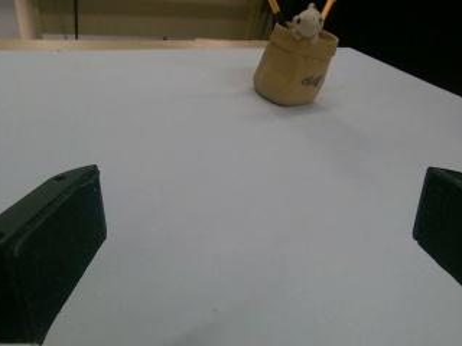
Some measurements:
To pick up the tan pouch-like cup near column 293, row 65, how wide is it across? Measure in inches. A rough figure will do. Number only.
3
